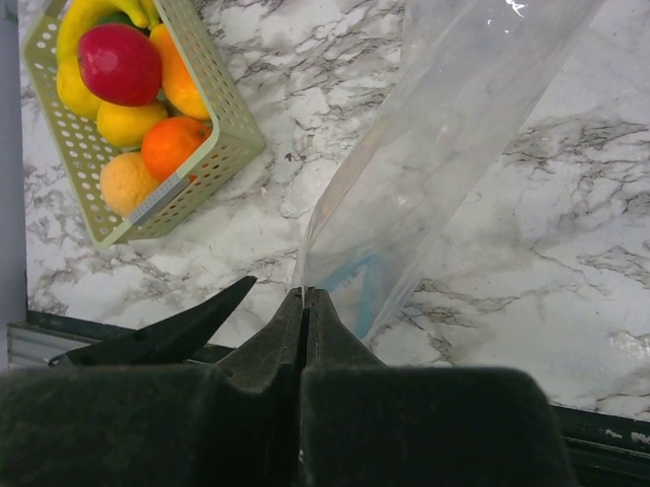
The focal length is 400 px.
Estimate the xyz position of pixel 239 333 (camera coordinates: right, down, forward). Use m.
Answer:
(-0.100, 0.098, 0.448)

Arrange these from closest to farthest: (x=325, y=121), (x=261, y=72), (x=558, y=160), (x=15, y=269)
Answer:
1. (x=558, y=160)
2. (x=325, y=121)
3. (x=261, y=72)
4. (x=15, y=269)

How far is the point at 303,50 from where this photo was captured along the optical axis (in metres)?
0.394

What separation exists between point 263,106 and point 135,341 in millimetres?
284

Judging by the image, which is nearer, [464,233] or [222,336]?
[464,233]

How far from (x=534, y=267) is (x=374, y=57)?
229 mm

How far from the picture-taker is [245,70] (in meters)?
0.428

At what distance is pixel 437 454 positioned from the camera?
0.095 ft

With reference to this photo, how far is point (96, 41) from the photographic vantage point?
36.1 cm

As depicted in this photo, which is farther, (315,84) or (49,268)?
(49,268)

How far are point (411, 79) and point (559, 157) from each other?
0.137 metres

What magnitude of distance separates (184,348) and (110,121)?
0.313 meters

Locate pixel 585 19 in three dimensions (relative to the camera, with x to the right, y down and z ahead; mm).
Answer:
(187, -165, 286)

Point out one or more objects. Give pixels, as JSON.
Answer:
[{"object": "clear zip-top bag", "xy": [447, 152]}]

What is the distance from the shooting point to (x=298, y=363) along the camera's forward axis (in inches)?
3.18

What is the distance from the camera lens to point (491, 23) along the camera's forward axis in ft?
1.030

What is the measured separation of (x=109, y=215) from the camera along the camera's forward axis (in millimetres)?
453

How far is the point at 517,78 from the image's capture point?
30.7 centimetres
